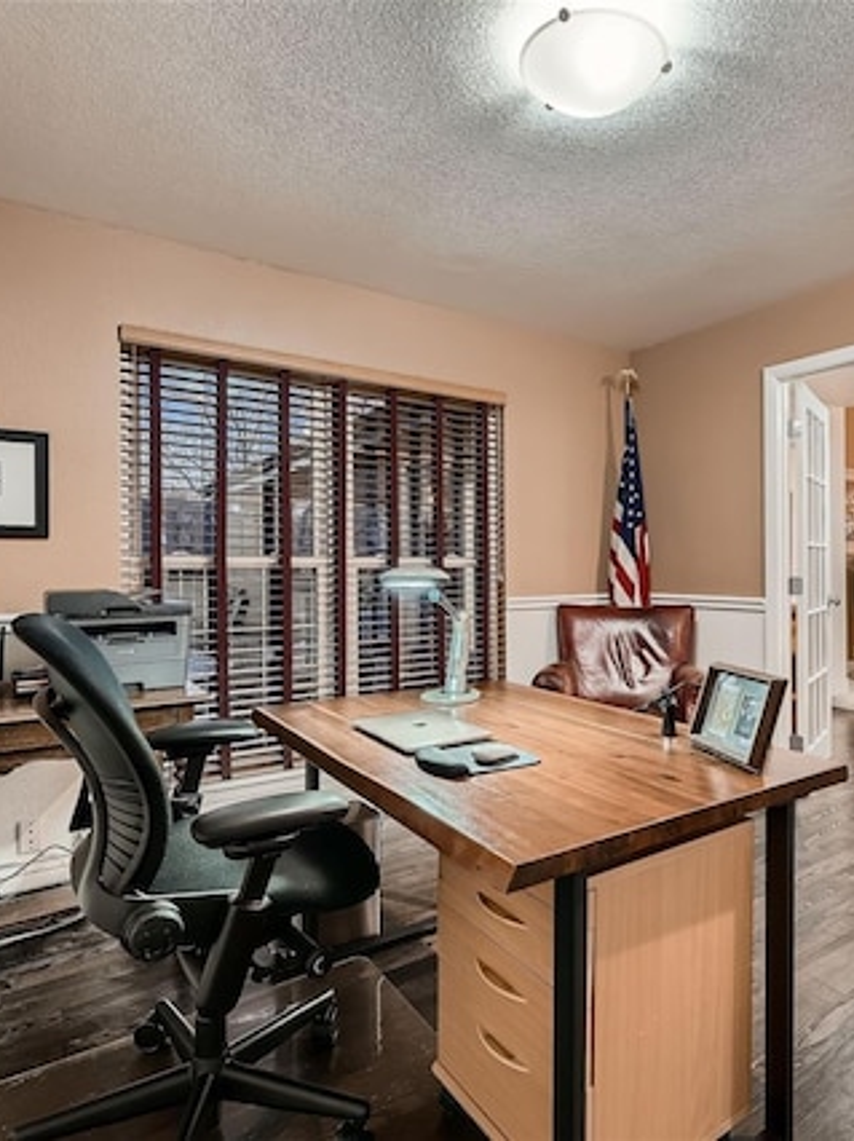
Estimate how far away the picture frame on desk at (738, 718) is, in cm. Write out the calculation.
Edge pixels: (748, 669), (723, 762)
Physical size ≈ 20.7 cm
Size in the image = sqrt((748 - 723)^2 + (762 - 669)^2) = 96 px
Focal length ≈ 740 px
Depth = focal length * physical size / size in the image = 740 * 20.7 / 96 = 159.6 cm
